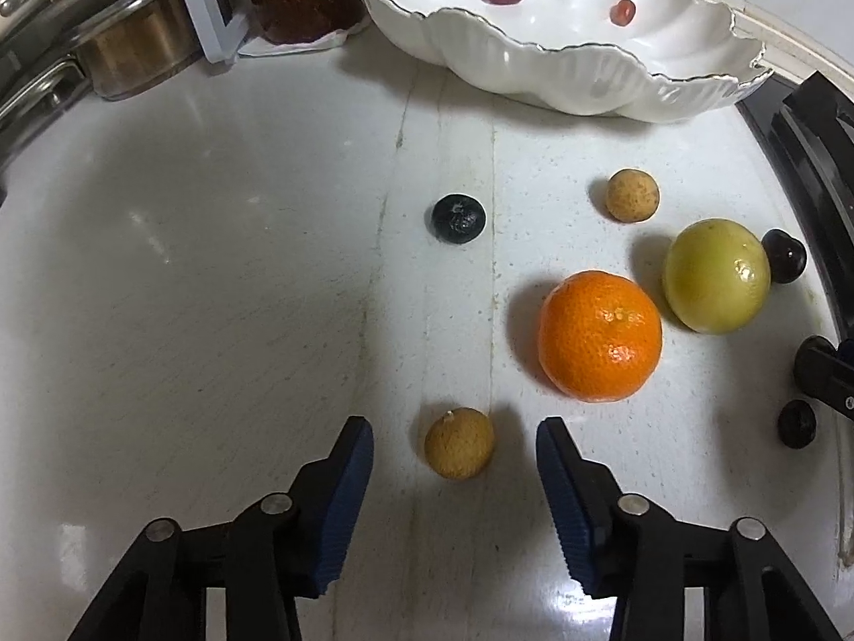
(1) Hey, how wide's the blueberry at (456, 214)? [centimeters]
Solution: Roughly 2.2 centimeters.
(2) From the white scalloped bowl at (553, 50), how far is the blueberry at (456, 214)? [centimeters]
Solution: Roughly 8.3 centimeters.
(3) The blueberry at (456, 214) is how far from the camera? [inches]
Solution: Roughly 6.5 inches.
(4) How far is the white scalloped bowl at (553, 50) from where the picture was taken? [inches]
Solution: Roughly 5.6 inches.
